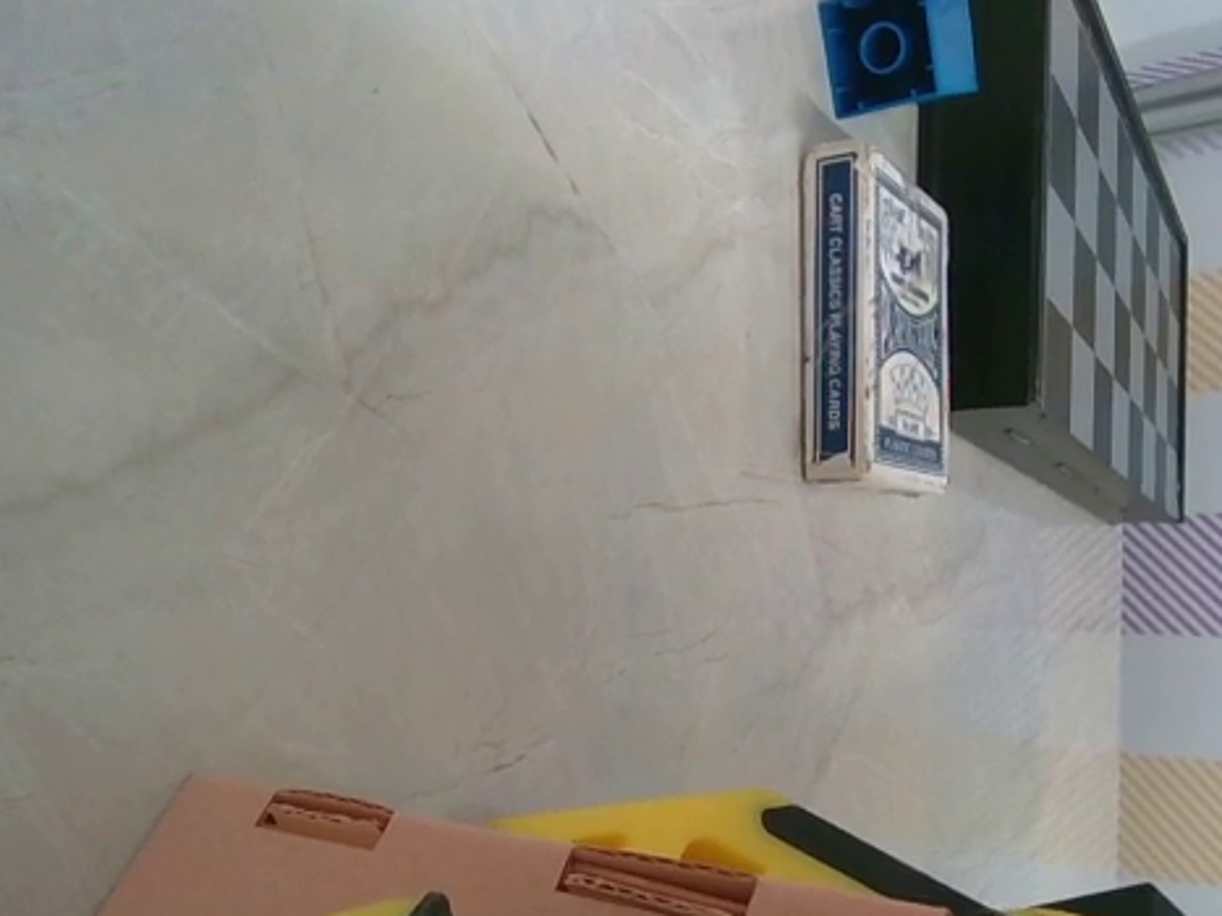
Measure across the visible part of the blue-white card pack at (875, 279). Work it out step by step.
True size ~ 9.0 cm
Edge pixels: (875, 150), (875, 485)
Apparent size = 485 - 150 = 335 px
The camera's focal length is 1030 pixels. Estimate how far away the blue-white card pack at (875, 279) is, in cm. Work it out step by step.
Distance = focal length * true size / apparent size = 1030 * 9.0 / 335 = 27.7 cm
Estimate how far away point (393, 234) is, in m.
0.161
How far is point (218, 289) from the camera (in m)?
0.136
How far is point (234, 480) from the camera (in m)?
0.138
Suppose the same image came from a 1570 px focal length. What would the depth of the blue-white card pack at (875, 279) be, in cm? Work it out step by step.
Distance = focal length * true size / apparent size = 1570 * 9.0 / 335 = 42.2 cm
